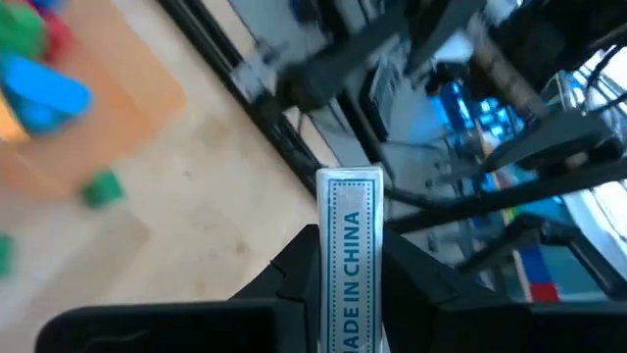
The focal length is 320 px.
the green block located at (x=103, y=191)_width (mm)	37
